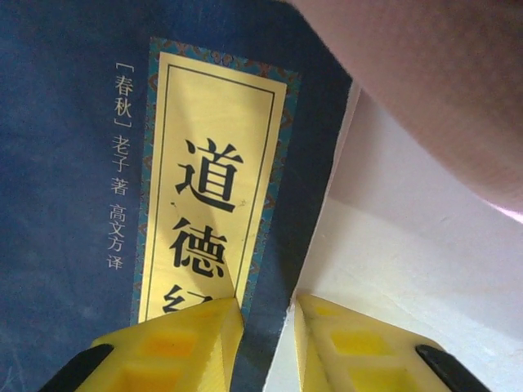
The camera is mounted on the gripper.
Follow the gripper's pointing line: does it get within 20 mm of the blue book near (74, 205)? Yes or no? No
